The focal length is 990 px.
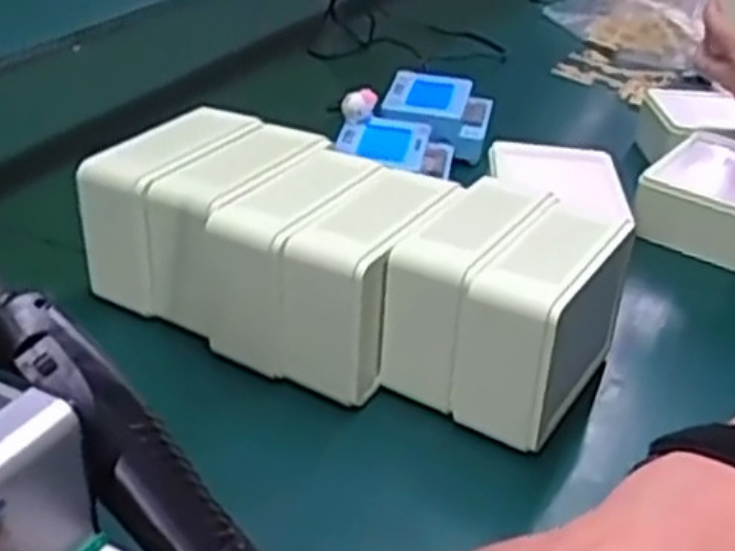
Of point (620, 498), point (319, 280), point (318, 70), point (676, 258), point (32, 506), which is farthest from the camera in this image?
point (318, 70)

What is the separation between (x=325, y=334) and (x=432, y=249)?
80 millimetres

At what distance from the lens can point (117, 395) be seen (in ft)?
1.33

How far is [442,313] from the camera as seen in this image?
56.1 cm

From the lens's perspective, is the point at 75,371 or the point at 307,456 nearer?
the point at 75,371

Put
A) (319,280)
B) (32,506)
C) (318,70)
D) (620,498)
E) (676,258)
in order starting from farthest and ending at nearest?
1. (318,70)
2. (676,258)
3. (319,280)
4. (32,506)
5. (620,498)

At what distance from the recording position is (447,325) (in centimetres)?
56.3

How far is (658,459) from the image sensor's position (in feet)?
1.00

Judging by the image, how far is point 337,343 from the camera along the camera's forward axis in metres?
0.58

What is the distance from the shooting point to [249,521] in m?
0.58

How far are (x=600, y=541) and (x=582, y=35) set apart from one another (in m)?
1.09

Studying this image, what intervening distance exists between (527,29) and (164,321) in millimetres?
811

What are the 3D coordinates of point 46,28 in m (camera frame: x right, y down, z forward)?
(-0.561, -0.432, 1.746)

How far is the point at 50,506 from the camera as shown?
39.0 centimetres

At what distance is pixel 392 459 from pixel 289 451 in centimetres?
6.2

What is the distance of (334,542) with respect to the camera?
0.57 meters

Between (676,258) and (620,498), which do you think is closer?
(620,498)

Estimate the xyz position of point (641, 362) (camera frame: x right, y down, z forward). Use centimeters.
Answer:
(20.3, 6.4, 73.0)

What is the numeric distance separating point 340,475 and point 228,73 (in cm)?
70.3

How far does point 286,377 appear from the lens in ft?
2.00

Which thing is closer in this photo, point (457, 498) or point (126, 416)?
point (126, 416)

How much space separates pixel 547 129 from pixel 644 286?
0.40m

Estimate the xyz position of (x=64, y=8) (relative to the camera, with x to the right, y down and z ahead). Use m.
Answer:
(-0.530, -0.467, 1.750)
